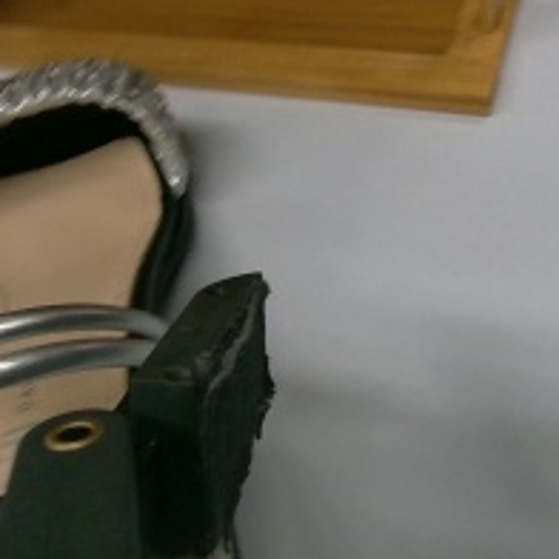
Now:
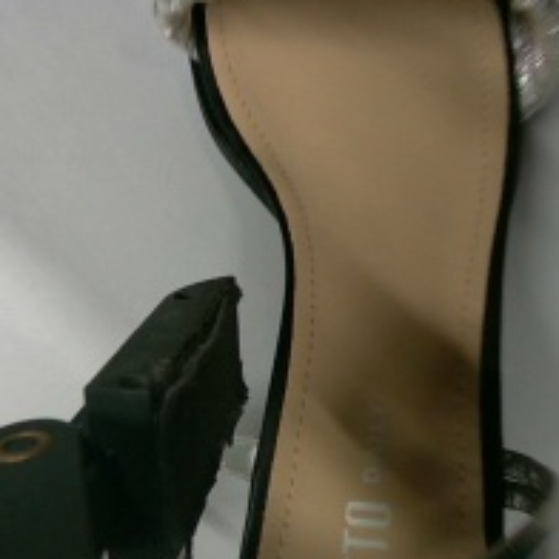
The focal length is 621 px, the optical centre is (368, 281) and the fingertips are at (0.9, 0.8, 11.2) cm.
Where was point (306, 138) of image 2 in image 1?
[15, 263]
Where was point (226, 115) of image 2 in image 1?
out of view
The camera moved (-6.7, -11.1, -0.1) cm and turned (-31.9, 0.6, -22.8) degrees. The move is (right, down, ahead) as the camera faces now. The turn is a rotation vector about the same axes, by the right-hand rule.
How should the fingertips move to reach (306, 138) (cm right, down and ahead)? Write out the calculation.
Match in image 1: (15, 263)
Lens distortion: small
Corrected for the turn = (15, 263) rotated by (31.9, -0.6, 22.8) degrees = (31, -321)
Shift in y = -321 − 138 = -459 px
Pixels from centre = -321 − 281 = -602 px
Depth = (focal length × move down − pixels from centre × move ahead) ÷ shift = (621 × (-11.1) − (-602) × (-0.1)) ÷ (-459) = (-6893.1 − 60.2) ÷ (-459) = -6953.3 ÷ (-459) = 15.1 cm
Right of the camera = (x − centre x) × depth ÷ focal length = (306 − 368) × 15.1 ÷ 621 = -1.5 cm
Down from the camera = (y − centre y) × depth ÷ focal length = (138 − 281) × 15.1 ÷ 621 = -3.5 cm
Offset = (right, down, depth) − fingertips = (-1.5, -3.5, 15.1) − (0.9, 0.8, 11.2) = (-2.4, -4.3, 3.9) cm
If I closed now, would that point be between the fingertips? no
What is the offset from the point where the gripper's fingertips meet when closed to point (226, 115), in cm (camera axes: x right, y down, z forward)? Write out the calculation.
Match in image 1: out of view, so can't triangulate
Depth ≈ 15.3 cm
Right of the camera = (x − centre x) × depth ÷ focal length = (226 − 368) × 15.3 ÷ 621 = -3.5 cm
Down from the camera = (y − centre y) × depth ÷ focal length = (115 − 281) × 15.3 ÷ 621 = -4.1 cm
Offset = (right, down, depth) − fingertips = (-3.5, -4.1, 15.3) − (0.9, 0.8, 11.2) = (-4.4, -4.9, 4.1) cm
If I closed now, would that point be between the fingertips? no
